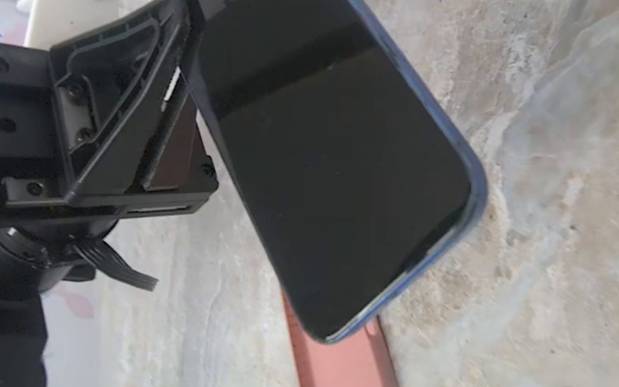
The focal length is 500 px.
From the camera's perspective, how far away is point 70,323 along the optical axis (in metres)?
0.774

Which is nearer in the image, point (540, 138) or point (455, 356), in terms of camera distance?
point (540, 138)

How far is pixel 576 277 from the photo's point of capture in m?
0.176

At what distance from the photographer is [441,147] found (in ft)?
0.383

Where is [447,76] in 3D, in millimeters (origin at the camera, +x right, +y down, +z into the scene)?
(65, -52, 226)

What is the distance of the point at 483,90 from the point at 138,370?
50.0 centimetres

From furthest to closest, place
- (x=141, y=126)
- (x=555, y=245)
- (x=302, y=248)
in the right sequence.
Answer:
(x=141, y=126)
(x=555, y=245)
(x=302, y=248)

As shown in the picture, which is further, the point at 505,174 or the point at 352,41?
the point at 505,174

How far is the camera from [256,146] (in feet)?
0.549

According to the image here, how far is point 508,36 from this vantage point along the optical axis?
19.8cm

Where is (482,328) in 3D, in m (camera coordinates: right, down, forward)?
(0.073, 0.052, 0.211)

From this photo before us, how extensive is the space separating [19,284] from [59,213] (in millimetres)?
86

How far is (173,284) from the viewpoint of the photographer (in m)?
0.507

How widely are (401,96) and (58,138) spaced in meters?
0.156

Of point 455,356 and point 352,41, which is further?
point 455,356

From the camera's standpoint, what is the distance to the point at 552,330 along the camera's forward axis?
0.184m

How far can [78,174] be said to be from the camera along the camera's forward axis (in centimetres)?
20.8

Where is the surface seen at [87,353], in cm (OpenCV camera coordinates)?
(-30.7, 20.7, 77.8)

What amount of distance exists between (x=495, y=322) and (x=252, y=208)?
112 mm

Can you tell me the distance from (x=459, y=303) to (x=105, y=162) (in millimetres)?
157

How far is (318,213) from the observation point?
0.147m

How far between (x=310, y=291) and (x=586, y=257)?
10.1 centimetres

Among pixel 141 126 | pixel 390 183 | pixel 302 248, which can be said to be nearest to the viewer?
pixel 390 183
